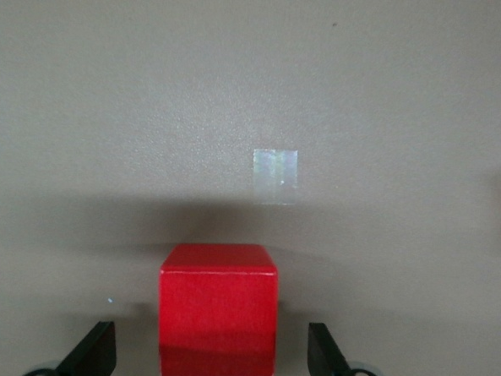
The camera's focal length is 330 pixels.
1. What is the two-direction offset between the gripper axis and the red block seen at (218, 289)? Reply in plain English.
0.4 cm to the right and 3.2 cm up, then it's aligned.
